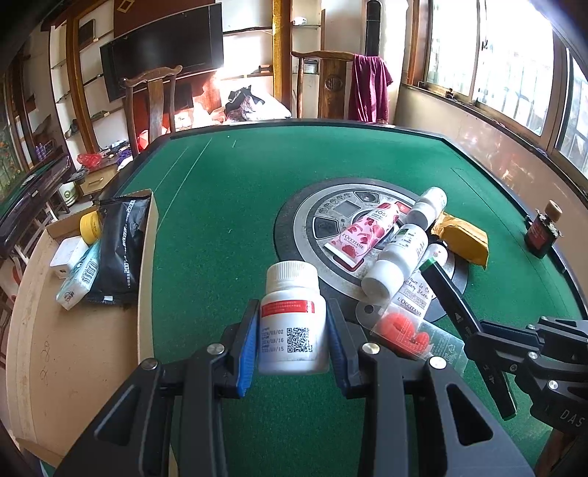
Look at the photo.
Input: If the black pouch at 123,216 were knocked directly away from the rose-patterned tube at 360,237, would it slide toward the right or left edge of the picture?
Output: left
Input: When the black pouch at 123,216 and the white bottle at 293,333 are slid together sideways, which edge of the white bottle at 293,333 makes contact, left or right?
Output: left
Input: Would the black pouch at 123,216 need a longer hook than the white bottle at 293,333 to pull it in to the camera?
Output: yes
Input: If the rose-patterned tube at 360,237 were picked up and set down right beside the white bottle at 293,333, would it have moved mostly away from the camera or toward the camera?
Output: toward the camera
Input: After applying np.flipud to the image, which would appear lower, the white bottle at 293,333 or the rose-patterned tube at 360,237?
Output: the rose-patterned tube
